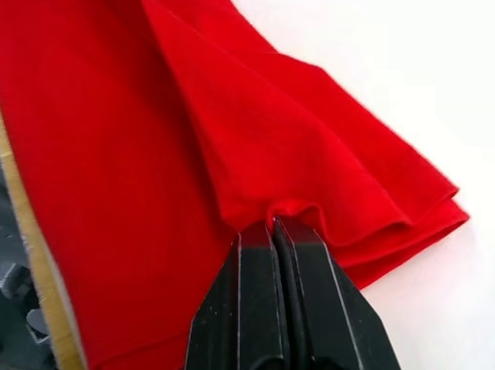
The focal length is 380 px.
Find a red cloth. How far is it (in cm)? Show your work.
Pixel: (133, 154)
Edge pixels: (29, 192), (336, 83)
Apparent size = sqrt((336 - 29)**2 + (192 - 83)**2) = 326 px
Real size ~ 12.6 cm
Depth = focal length * real size / apparent size = 380 * 12.6 / 326 = 14.7 cm
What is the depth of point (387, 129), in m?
0.134
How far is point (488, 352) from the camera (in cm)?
9.9
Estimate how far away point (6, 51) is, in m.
0.185
